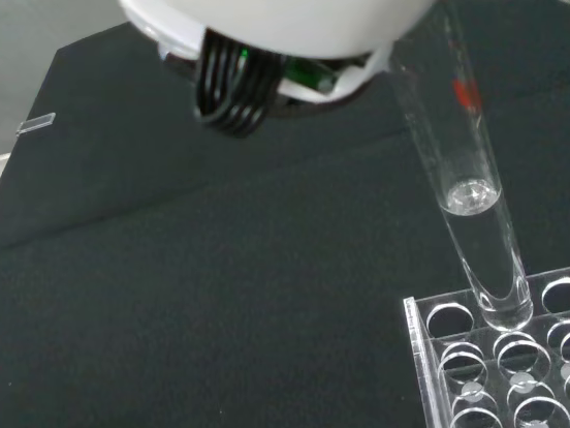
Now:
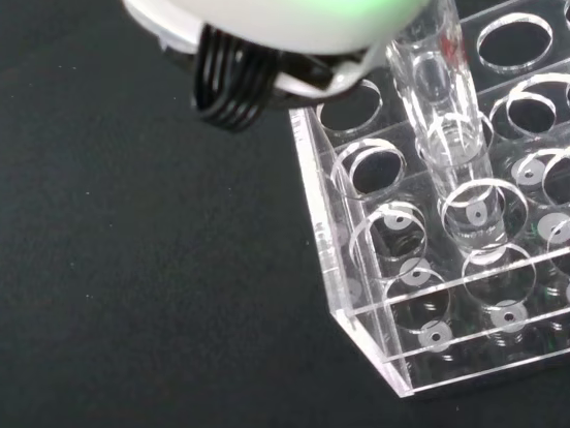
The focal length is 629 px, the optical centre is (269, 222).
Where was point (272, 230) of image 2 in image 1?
[369, 385]
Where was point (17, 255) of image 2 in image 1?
[158, 372]
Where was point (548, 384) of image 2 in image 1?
out of view
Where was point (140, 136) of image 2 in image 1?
[263, 287]
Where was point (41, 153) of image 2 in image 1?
[180, 287]
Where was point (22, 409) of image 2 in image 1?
out of view
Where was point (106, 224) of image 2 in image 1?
[233, 358]
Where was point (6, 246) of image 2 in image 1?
[149, 363]
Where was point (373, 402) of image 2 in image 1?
out of view
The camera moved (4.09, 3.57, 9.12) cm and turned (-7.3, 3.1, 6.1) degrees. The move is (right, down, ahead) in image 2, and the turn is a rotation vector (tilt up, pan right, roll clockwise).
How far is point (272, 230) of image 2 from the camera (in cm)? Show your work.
Match in image 1: (369, 385)
Lens distortion: small
With the camera's turn undone = (369, 385) rotated by (7.3, -3.1, -6.1) degrees = (344, 292)
Disparity in x = 344 - 272 = 72 px
Pixels from centre = 344 - 269 = 75 px
Depth = (focal length * move right - pixels from centre * move ahead) / disparity = (629 * 4.09 - 75 * 9.12) / 72 = (2572.61 - 684) / 72 = 1888.61 / 72 = 26.2 cm
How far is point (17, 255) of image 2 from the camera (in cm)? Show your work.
Match in image 1: (158, 372)
Lens distortion: small
With the camera's turn undone = (158, 372) rotated by (7.3, -3.1, -6.1) degrees = (138, 303)
Disparity in x = 138 - 17 = 121 px
Pixels from centre = 138 - 269 = -131 px
Depth = (focal length * move right - pixels from centre * move ahead) / disparity = (629 * 4.09 - (-131) * 9.12) / 121 = (2572.61 - (-1194.72)) / 121 = 3767.33 / 121 = 31.1 cm
